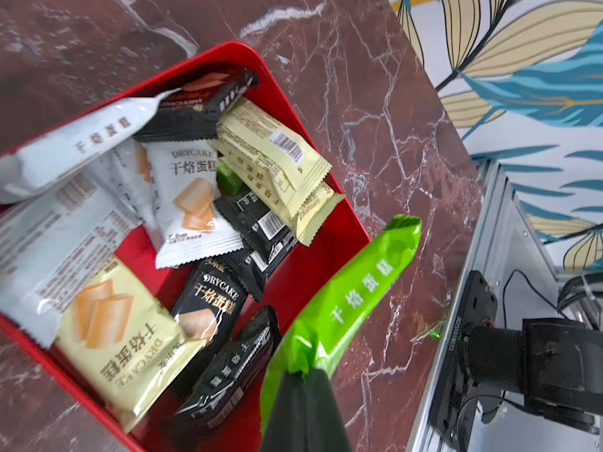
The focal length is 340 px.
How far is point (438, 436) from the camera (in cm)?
37.0
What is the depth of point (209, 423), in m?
0.199
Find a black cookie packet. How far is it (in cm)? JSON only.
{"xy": [188, 115], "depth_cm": 18.2}
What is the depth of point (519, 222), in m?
0.607
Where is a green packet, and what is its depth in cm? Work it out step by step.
Position in the image: (318, 338)
Edges: (308, 303), (355, 335)
Apparent span = √((355 − 308)² + (335 − 303)²) = 57 px
Actual span ≈ 1.7 cm
Distance = focal length × actual span ÷ apparent span = 340 × 1.7 ÷ 57 = 10.1 cm
